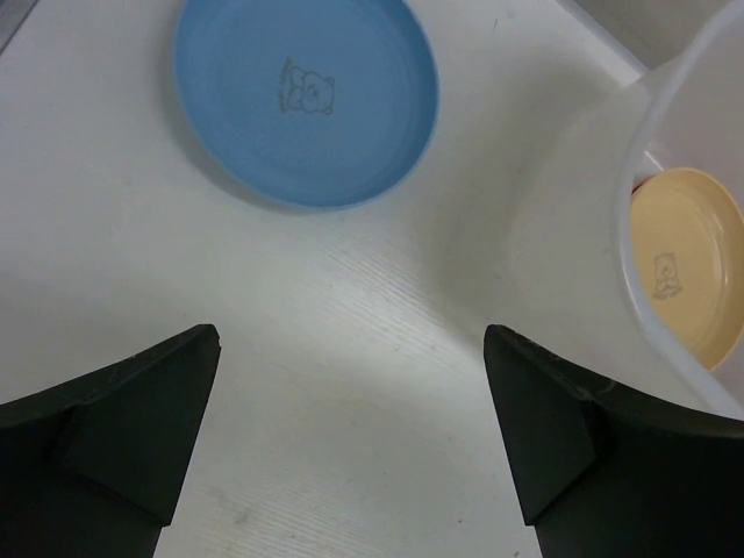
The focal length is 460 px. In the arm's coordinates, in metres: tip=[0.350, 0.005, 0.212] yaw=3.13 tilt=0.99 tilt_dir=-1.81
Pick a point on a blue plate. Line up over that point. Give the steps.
Blue plate: at (305, 99)
Spot straight below the gripper: (278, 324)
Gap right in the image ≈ 0.017 m
Gap up in the image ≈ 0.172 m
Image right, in the arm's axes = (cos(yaw), sin(yaw)) = (cos(3.13), sin(3.13)) = (-1.000, 0.012)
Image up, in the arm's axes = (-sin(yaw), cos(yaw)) = (-0.012, -1.000)
Move = gap right * image right + gap up * image up = 0.017 * (-1.000, 0.012) + 0.172 * (-0.012, -1.000) = (-0.019, -0.172) m
Target = tip + move = (0.350, 0.005) + (-0.019, -0.172) = (0.331, -0.167) m
Length of the move = sqrt((-0.019)^2 + (-0.172)^2) = 0.173 m
Lined up already (within 0.02 m)? 0.173 >= 0.02, so no
